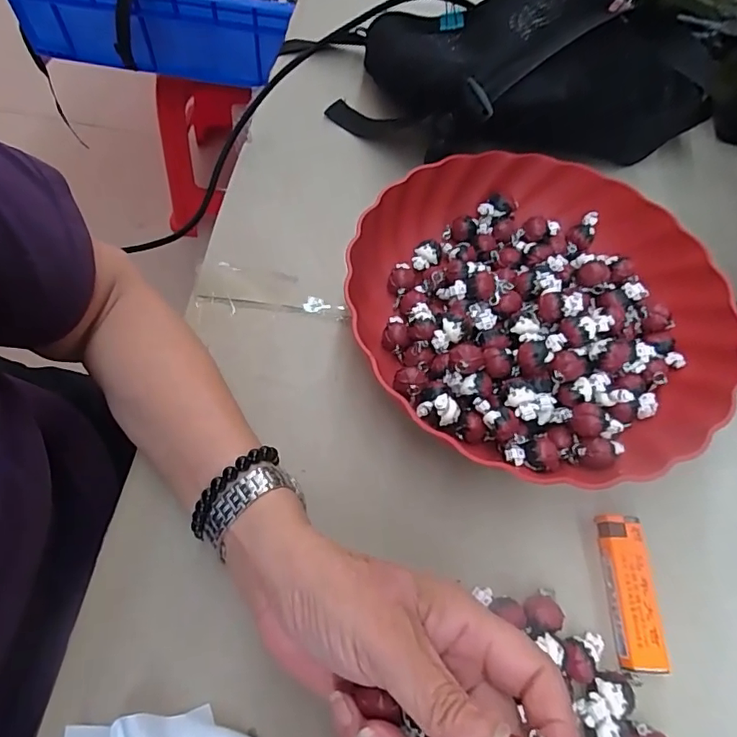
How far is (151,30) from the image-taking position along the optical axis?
2.421ft

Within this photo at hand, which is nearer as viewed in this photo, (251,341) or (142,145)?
(251,341)

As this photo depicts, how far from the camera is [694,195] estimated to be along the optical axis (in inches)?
19.01

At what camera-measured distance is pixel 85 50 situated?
0.766 m

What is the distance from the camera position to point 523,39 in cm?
38.6

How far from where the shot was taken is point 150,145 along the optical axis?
4.243 feet

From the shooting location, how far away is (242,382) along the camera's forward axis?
34.9cm

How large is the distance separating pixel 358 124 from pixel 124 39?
1.796 feet

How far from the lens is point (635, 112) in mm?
421

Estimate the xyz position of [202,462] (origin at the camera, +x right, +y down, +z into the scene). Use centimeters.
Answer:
(-9.5, 5.3, 27.7)

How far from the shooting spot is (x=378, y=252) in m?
0.370

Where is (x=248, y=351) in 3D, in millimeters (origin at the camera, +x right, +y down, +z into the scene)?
(-89, -13, 359)

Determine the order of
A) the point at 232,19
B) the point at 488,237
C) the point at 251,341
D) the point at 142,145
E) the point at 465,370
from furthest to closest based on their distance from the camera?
the point at 142,145
the point at 232,19
the point at 488,237
the point at 251,341
the point at 465,370

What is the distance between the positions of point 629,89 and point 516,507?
320 mm

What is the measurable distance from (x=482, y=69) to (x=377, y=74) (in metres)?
0.127

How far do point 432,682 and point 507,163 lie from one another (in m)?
0.352

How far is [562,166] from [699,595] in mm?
302

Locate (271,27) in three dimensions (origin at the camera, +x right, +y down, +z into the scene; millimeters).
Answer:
(-145, -500, 718)

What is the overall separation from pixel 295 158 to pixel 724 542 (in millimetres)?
415

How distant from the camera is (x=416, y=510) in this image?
12.72 inches

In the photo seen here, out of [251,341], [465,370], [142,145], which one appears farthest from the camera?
[142,145]

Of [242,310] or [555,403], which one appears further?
[242,310]

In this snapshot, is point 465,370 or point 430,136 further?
point 430,136
